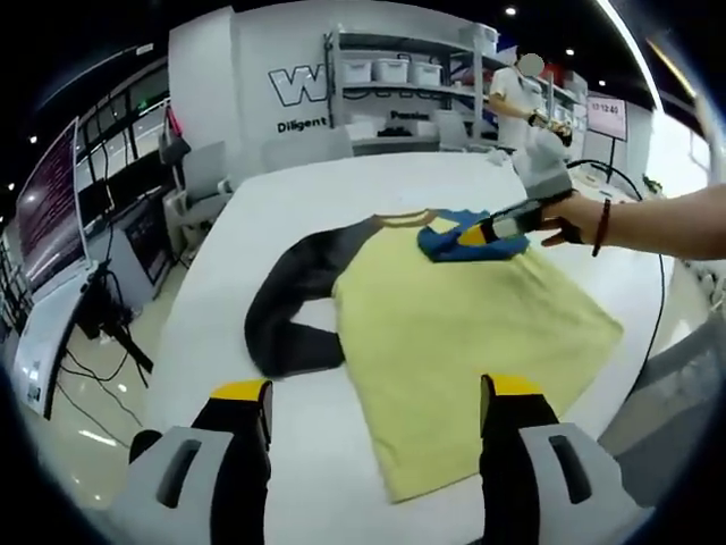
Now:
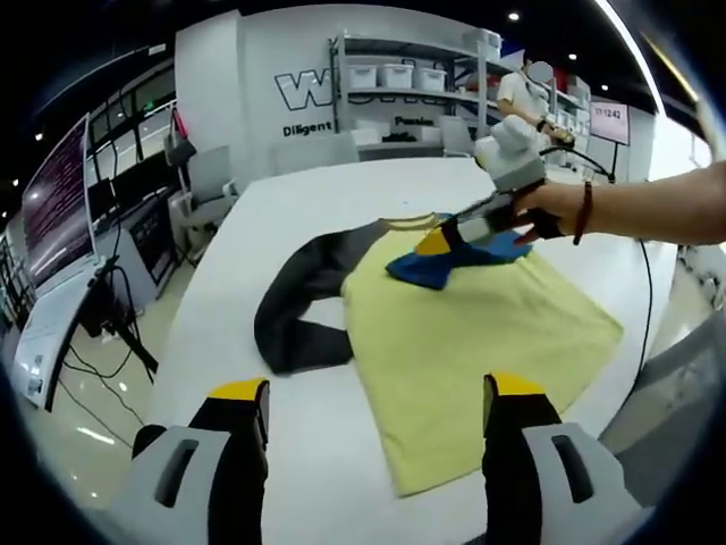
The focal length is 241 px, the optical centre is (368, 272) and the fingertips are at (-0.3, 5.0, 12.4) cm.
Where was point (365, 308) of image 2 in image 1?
[358, 309]
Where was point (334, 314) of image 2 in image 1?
[325, 315]
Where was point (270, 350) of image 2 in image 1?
[260, 352]
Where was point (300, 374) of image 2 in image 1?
[291, 377]
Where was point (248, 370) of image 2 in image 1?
[240, 373]
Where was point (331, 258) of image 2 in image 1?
[323, 257]
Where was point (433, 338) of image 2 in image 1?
[428, 340]
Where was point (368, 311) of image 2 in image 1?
[360, 312]
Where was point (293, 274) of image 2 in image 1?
[283, 274]
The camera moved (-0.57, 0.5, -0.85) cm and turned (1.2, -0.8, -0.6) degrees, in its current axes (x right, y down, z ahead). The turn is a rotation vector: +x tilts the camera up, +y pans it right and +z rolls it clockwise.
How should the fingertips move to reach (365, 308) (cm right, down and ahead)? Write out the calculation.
Match in image 1: (358, 309)
Lens distortion: small
Corrected for the turn = (358, 309) rotated by (-1.2, 0.8, 0.6) degrees = (361, 314)
Disparity in y = 314 - 308 = 6 px, too small to triangulate
Estimated depth ≈ 28.2 cm
Right of the camera = (x - centre x) · depth / focal length = (365 - 368) · 28.2 / 241 = -0.4 cm
Down from the camera = (y - centre y) · depth / focal length = (308 - 272) · 28.2 / 241 = 4.2 cm
Offset = (right, down, depth) - fingertips = (-0.4, 4.2, 28.2) - (-0.3, 5.0, 12.4) = (-0.1, -0.8, 15.8) cm
If I closed now, would that point be between the fingertips? no
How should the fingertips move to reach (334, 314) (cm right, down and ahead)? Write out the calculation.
Match in image 1: (325, 315)
Lens distortion: small
Corrected for the turn = (325, 315) rotated by (-1.2, 0.8, 0.6) degrees = (328, 320)
Disparity in x = 328 - 334 = -6 px, too small to triangulate
Estimated depth ≈ 28.8 cm
Right of the camera = (x - centre x) · depth / focal length = (334 - 368) · 28.8 / 241 = -4.1 cm
Down from the camera = (y - centre y) · depth / focal length = (314 - 272) · 28.8 / 241 = 5.0 cm
Offset = (right, down, depth) - fingertips = (-4.1, 5.0, 28.8) - (-0.3, 5.0, 12.4) = (-3.8, 0.0, 16.4) cm
If I closed now, would that point be between the fingertips? no
